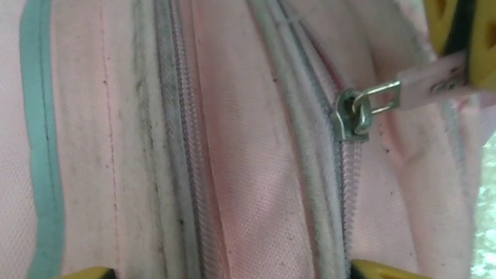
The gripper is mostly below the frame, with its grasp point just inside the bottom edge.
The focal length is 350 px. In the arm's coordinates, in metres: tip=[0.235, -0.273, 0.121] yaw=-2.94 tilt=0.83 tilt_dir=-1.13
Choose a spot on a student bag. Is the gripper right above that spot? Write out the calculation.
Student bag: at (244, 206)
Going straight down, the gripper lands at: (225, 277)
Gap right in the picture ≈ 0.007 m
Gap up in the picture ≈ 0.017 m
Picture right, in the arm's axes = (cos(yaw), sin(yaw)) = (cos(-2.94), sin(-2.94)) = (-0.980, -0.200)
Picture up, in the arm's axes = (-sin(yaw), cos(yaw)) = (0.200, -0.980)
Move = gap right × picture right + gap up × picture up = 0.007 × (-0.980, -0.200) + 0.017 × (0.200, -0.980) = (-0.003, -0.018) m
Goal = tip + move = (0.235, -0.273) + (-0.003, -0.018) = (0.232, -0.291) m
Length of the move = √((-0.003)² + (-0.018)²) = 0.018 m
Lined up (within 0.02 m)? 0.018 < 0.02, so yes
